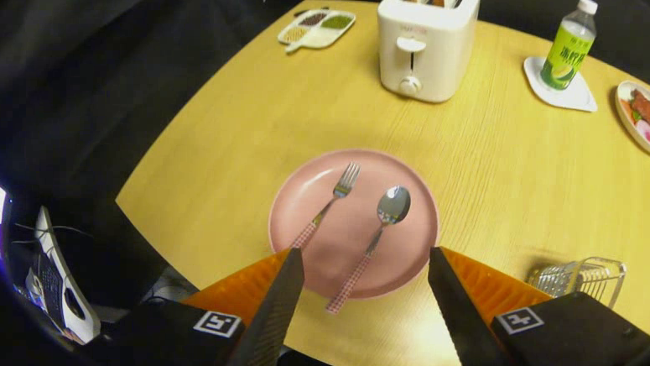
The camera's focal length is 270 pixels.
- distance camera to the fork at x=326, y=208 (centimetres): 34
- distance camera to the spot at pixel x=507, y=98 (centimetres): 35
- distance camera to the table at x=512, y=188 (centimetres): 29
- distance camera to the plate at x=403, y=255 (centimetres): 30
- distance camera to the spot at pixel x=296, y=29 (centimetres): 57
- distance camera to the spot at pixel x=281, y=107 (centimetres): 46
